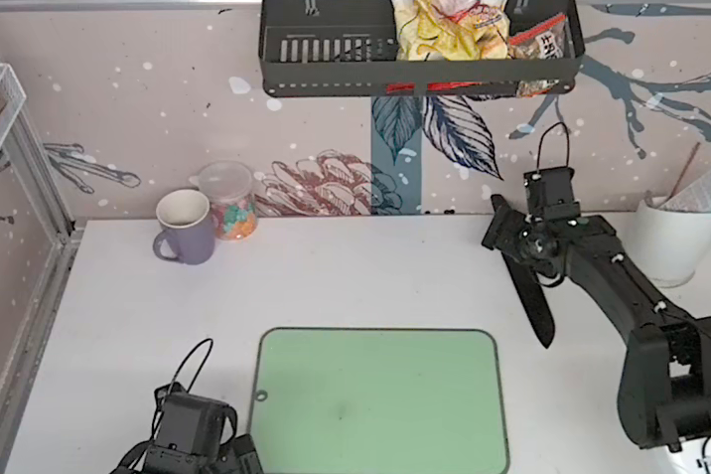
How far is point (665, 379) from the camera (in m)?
0.72
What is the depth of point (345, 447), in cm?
95.9
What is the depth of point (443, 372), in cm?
102.5
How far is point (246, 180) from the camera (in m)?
1.17
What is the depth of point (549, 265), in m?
0.93
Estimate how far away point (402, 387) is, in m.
1.01
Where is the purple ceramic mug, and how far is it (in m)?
(185, 215), 1.136 m
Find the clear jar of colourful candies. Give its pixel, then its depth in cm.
(228, 191), 115.1 cm
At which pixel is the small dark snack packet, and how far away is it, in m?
(550, 40), 0.870 m
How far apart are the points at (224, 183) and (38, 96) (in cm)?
30.0
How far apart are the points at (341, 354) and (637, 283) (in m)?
0.43
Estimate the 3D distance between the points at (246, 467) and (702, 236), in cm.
71.6
